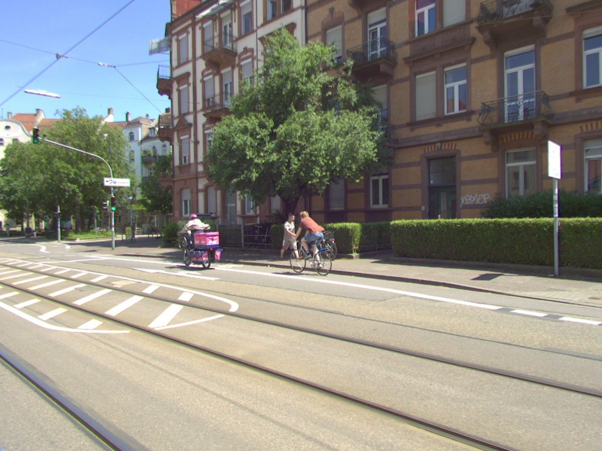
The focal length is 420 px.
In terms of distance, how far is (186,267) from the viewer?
44.2 feet

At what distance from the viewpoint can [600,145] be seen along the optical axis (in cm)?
1425

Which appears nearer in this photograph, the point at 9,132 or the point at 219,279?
the point at 219,279

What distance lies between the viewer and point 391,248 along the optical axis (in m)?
16.2

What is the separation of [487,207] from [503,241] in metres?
5.78

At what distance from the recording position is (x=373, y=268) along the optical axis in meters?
11.2

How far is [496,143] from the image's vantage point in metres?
16.0

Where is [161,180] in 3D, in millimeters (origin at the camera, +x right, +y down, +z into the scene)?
(-10344, -3266, 31454)

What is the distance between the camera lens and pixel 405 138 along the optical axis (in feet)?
61.2

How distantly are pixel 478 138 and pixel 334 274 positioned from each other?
9.35m

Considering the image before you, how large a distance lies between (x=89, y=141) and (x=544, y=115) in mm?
40751

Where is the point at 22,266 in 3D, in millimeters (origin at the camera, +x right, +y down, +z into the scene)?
(-10092, 1458, 15429)

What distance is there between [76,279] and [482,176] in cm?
1444

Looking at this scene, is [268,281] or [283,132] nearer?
[268,281]

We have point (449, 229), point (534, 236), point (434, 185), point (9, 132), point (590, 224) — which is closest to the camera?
point (590, 224)

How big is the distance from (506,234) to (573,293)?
3.26 meters

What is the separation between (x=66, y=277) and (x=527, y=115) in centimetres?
1535

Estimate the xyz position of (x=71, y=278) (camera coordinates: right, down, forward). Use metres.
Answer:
(-6.17, 1.39, 11.45)

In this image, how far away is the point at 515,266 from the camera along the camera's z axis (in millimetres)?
10445

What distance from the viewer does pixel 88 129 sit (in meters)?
43.1

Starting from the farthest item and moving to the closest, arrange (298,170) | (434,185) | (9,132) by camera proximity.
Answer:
(9,132) → (434,185) → (298,170)

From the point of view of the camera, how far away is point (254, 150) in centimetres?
1593

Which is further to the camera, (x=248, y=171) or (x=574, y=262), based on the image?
(x=248, y=171)
